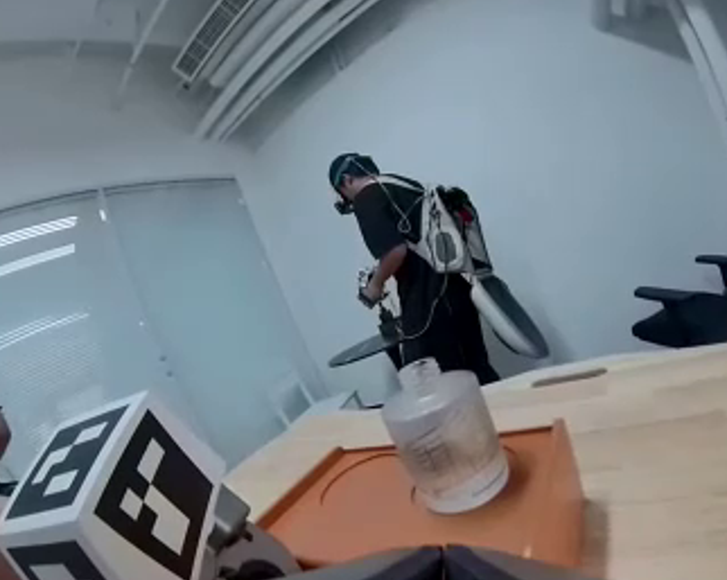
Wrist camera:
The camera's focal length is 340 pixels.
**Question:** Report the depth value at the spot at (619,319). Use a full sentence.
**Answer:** The distance between the lens and the spot at (619,319) is 5.2 feet.

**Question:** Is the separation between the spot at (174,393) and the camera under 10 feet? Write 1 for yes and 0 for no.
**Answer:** 1

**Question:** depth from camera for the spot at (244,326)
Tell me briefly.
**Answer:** The spot at (244,326) sits 8.2 feet from the camera.

